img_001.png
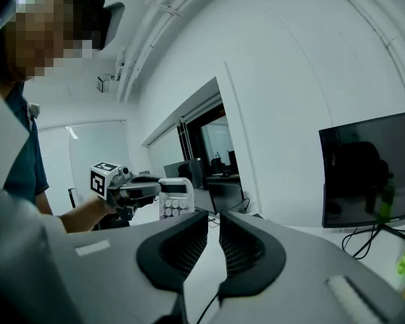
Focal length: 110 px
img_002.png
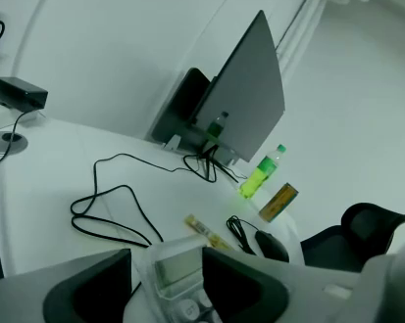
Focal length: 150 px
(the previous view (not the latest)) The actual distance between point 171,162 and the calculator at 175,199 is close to 62.4 inches.
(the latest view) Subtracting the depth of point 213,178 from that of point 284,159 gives 21.6 inches.
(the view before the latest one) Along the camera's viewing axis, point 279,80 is 17.7 inches out.
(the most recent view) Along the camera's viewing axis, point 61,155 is 6.1 inches out.
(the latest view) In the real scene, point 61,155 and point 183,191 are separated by 9.3 inches, point to point.
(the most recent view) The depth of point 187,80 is 15.2 inches.
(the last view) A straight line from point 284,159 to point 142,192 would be 44.1 inches long.
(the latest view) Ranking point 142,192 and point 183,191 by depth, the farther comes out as point 183,191.
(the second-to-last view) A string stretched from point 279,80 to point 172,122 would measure 53.8 inches.
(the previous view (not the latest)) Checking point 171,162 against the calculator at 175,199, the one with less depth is the calculator at 175,199.
